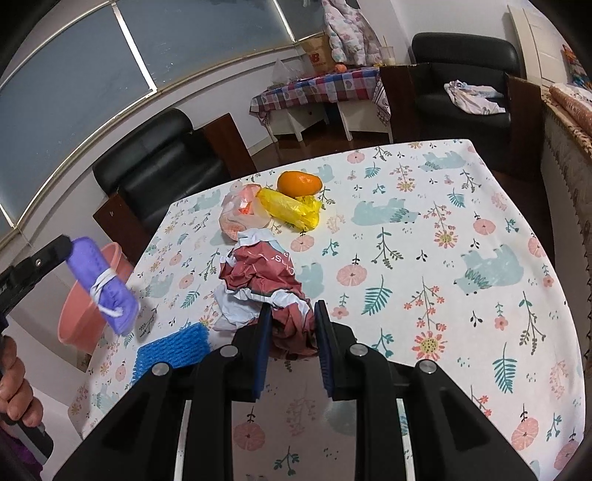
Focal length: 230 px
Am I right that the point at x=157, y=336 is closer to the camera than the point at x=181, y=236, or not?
Yes.

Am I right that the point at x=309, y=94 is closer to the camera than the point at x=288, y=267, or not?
No.

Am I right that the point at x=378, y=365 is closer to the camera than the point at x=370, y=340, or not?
Yes.

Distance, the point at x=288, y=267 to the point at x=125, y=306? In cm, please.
I get 15.1 cm.

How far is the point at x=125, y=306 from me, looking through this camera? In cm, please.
I'd estimate 15.3 cm.

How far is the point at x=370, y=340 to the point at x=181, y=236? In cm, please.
It's about 29.4 cm.

